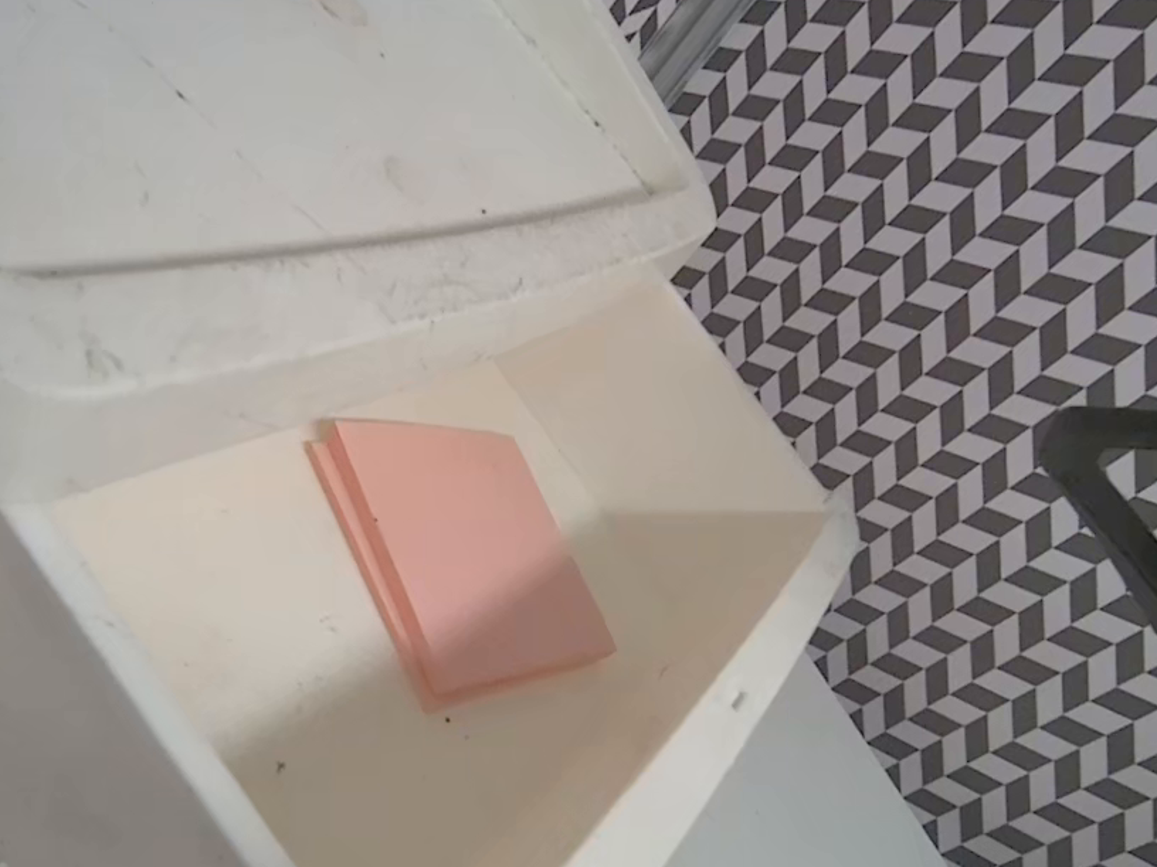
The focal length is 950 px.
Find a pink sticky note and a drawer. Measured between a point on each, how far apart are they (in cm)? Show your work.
Pink sticky note: at (470, 553), depth ≈ 27.4 cm
Drawer: at (168, 730), depth ≈ 12.5 cm
Gap in the image plane ≈ 4.8 cm
Depth gap = 27.4 - 12.5 = 14.9 cm
Straight-line distance = √(gap in the image plane² + depth gap²) = √(4.8² + 14.9²) = 15.7 cm
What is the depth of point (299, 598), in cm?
24.0
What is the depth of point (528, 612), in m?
0.28
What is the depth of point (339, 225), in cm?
18.6
